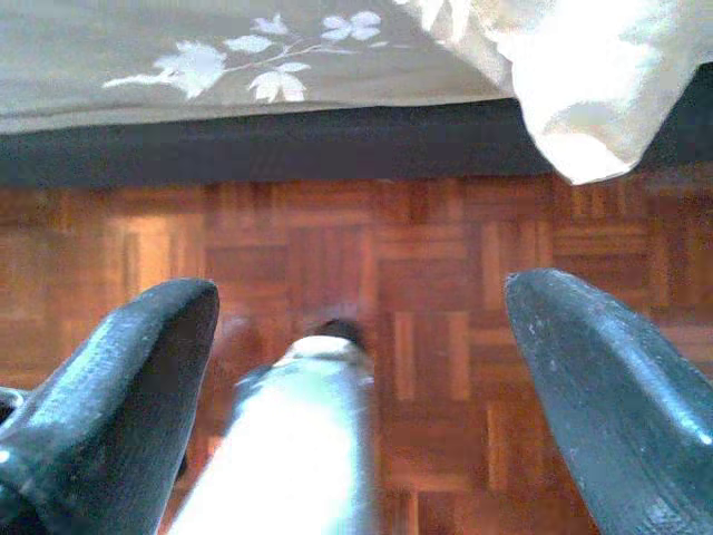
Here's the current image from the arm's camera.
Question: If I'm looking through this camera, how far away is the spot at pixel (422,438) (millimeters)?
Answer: 664 millimeters

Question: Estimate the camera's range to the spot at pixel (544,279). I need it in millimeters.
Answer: 89 millimeters

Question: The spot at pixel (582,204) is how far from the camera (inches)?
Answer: 25.8 inches

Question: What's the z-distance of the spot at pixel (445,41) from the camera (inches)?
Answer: 9.0 inches

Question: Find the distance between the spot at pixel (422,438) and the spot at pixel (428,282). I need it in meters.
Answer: 0.234 meters

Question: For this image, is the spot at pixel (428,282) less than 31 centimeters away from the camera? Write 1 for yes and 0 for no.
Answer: 0

